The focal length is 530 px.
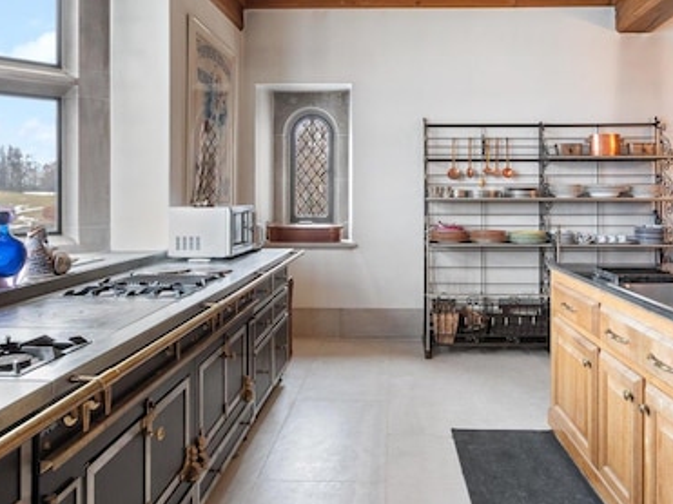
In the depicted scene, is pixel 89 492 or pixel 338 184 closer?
pixel 89 492

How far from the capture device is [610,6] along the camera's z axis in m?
4.17

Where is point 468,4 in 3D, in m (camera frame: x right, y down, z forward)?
(1.14, -2.12, 4.28)

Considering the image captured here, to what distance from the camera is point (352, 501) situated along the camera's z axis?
7.35 ft

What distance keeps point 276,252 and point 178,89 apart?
1.17m

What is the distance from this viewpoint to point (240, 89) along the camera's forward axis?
4573mm

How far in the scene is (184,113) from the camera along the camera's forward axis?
11.0 ft

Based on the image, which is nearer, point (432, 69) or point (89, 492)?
point (89, 492)

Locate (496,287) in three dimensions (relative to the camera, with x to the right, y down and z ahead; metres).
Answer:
(1.40, 0.30, 4.52)

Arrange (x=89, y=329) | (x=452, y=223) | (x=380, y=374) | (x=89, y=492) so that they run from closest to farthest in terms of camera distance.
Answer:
(x=89, y=492) < (x=89, y=329) < (x=380, y=374) < (x=452, y=223)

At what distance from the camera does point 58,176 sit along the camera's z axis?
3104mm

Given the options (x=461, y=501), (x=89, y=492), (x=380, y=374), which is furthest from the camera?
(x=380, y=374)

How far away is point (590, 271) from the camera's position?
2382 mm

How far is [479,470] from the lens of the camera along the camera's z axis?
245 cm

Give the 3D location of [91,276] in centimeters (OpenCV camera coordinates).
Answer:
(-112, 10, 259)

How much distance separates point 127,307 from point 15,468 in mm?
866

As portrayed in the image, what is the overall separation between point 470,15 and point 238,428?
3699 mm

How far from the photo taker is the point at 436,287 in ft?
15.1

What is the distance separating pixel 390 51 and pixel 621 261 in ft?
8.90

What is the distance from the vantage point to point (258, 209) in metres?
4.81

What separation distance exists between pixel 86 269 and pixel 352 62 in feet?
9.42

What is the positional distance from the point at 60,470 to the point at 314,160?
388 cm

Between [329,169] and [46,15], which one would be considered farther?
[329,169]
